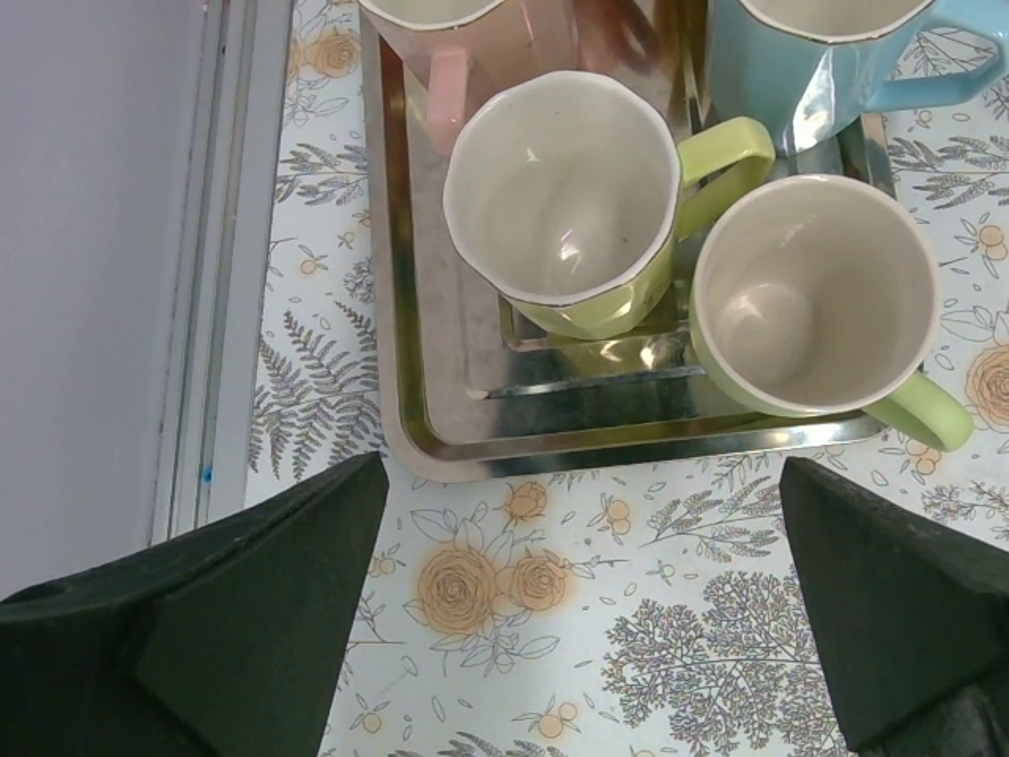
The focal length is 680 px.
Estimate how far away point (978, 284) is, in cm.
31.8
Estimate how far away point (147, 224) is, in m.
0.41
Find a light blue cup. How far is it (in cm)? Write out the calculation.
Position in the image: (801, 54)
Edge pixels: (708, 77), (1001, 77)
Size in pixels = 1001 - 708 = 293 px
Real size ≈ 11.1 cm
Depth = focal length × real size / size in pixels = 680 × 11.1 / 293 = 25.8 cm
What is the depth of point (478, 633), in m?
0.33
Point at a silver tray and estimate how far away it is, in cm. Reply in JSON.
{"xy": [514, 401], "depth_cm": 33.9}
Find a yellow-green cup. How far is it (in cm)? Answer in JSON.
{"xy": [569, 172], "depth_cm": 29.6}
